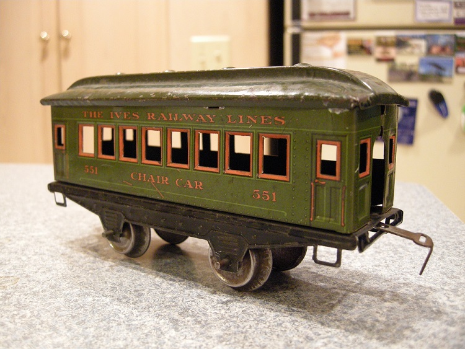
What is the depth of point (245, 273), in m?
0.18
